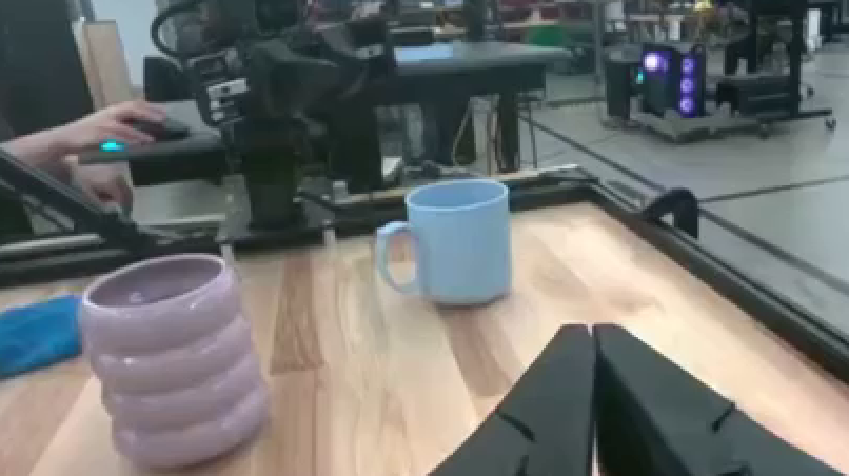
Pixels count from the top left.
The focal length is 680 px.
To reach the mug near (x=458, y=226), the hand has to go left.
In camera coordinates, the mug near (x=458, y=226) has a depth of 0.544 metres.
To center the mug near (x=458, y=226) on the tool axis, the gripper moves 0.064 metres left and 0.133 metres down.
